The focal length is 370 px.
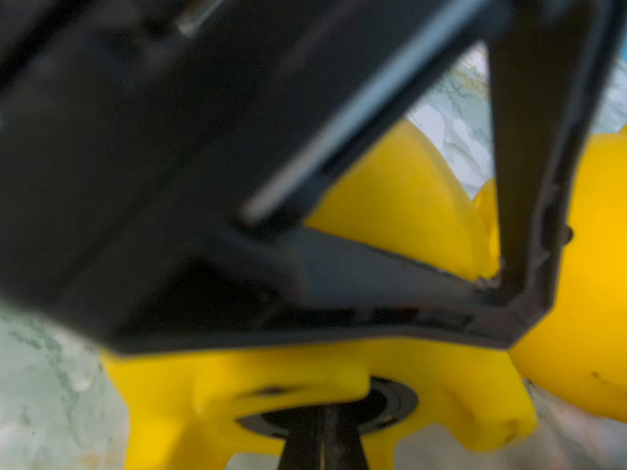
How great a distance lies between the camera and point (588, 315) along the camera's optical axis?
0.116 metres

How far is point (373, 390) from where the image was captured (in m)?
0.087

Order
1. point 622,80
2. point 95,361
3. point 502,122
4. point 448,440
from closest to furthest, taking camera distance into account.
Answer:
point 502,122 < point 95,361 < point 448,440 < point 622,80

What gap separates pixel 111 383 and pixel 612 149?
0.187 m

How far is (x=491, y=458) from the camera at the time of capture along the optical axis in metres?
0.163

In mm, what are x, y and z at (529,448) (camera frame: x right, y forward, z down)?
(93, 169, 85)

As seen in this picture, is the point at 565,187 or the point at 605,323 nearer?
the point at 565,187

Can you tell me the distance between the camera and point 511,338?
3.00 inches

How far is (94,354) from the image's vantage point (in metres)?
0.136

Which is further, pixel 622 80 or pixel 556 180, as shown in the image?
pixel 622 80

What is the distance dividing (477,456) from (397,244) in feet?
0.437

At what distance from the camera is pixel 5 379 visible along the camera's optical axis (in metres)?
0.126

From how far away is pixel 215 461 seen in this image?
95 mm

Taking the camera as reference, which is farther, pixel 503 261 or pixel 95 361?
pixel 95 361

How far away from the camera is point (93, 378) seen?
0.133 meters

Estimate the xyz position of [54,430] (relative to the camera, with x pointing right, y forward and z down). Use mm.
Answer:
(-84, 124, 59)

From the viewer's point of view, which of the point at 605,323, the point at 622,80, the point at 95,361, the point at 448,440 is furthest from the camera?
the point at 622,80

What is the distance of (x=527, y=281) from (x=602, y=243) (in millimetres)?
64

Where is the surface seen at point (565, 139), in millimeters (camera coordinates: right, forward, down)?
(33, 48, -12)

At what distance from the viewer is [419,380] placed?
0.256ft

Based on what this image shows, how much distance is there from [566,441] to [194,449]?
0.560ft

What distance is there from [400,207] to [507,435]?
0.054 metres

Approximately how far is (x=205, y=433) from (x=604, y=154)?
5.59 inches
